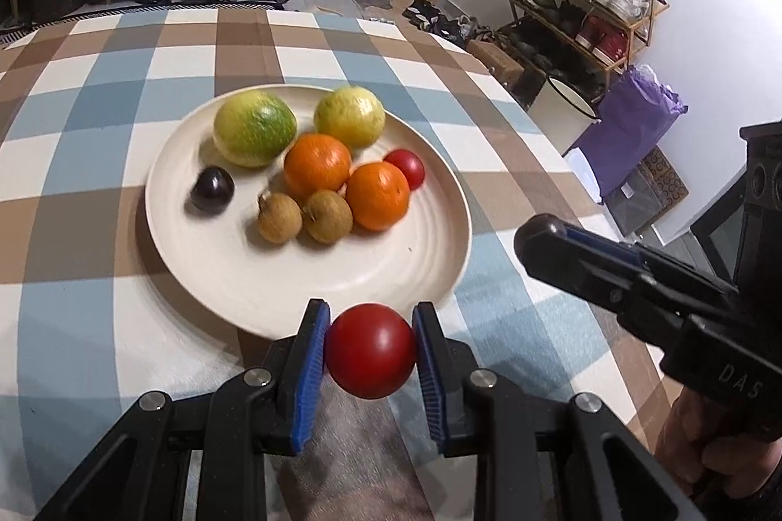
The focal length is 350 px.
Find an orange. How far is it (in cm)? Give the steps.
Position in the image: (378, 188)
Endpoints: (366, 164), (391, 226)
Span in pixels = sqrt((391 - 366)^2 + (226 - 164)^2) = 67 px
True span: about 4.5 cm
Distance = focal length * true span / span in pixels = 350 * 4.5 / 67 = 23.5 cm
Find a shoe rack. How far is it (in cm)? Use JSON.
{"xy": [640, 32], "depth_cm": 115.9}
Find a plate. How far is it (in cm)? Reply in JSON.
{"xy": [260, 286], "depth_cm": 20.3}
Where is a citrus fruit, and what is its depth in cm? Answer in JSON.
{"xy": [254, 125], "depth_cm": 22.1}
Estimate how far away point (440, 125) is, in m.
0.390
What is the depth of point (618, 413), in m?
0.218
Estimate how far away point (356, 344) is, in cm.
10.6
